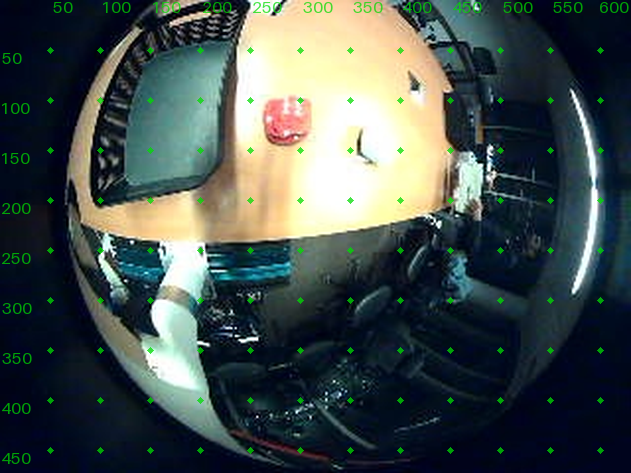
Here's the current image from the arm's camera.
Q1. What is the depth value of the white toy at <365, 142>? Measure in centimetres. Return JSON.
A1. {"result_cm": 42.3}

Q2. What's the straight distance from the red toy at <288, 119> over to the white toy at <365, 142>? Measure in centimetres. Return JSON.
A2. {"result_cm": 24.5}

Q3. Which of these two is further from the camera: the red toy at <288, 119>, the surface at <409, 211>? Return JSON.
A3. {"result": "surface at <409, 211>"}

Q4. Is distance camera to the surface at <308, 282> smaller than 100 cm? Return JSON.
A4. {"result": false}

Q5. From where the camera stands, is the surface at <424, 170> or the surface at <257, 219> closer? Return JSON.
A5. {"result": "surface at <257, 219>"}

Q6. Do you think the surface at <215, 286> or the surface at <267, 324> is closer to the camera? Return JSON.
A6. {"result": "surface at <215, 286>"}

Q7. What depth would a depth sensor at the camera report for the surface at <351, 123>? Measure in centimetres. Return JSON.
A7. {"result_cm": 41.5}

